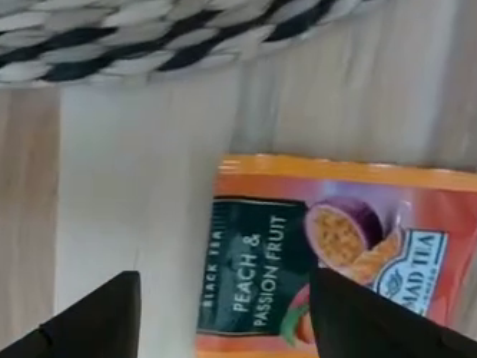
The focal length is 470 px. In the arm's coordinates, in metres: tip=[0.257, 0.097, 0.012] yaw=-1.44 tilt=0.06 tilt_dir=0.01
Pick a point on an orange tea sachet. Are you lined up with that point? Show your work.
Orange tea sachet: at (373, 221)
Where the gripper would land: (222, 259)
Gap right in the picture ≈ 0.042 m
Gap up in the picture ≈ 0.010 m
Picture right, in the arm's axes = (cos(yaw), sin(yaw)) = (cos(-1.44), sin(-1.44)) = (0.130, -0.991)
Picture up, in the arm's axes = (-sin(yaw), cos(yaw)) = (0.991, 0.130)
Move = gap right × picture right + gap up × picture up = 0.042 × (0.130, -0.991) + 0.010 × (0.991, 0.130) = (0.015, -0.040) m
New position = tip + move = (0.257, 0.097) + (0.015, -0.040) = (0.272, 0.057) m
Distance to move = √(0.015² + (-0.040)²) = 0.043 m
Lined up (within 0.02 m)? 0.043 ≥ 0.02, so no
